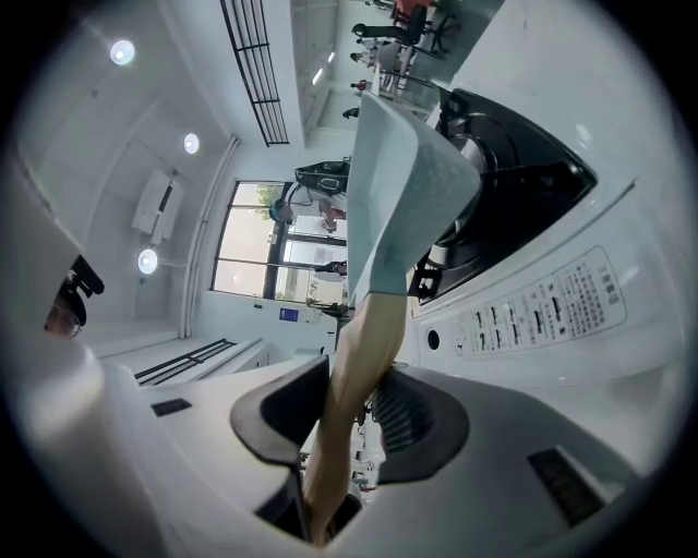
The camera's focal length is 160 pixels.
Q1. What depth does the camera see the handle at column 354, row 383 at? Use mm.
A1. Approx. 77 millimetres.

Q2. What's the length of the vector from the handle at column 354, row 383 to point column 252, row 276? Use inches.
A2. Approx. 179.1 inches.

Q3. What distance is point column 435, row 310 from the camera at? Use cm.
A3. Approx. 18.1 centimetres.

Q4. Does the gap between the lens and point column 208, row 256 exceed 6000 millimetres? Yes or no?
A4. No.

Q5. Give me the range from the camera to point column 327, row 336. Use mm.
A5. Approx. 3759 millimetres.

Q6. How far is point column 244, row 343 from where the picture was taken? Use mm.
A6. Approx. 3053 millimetres.

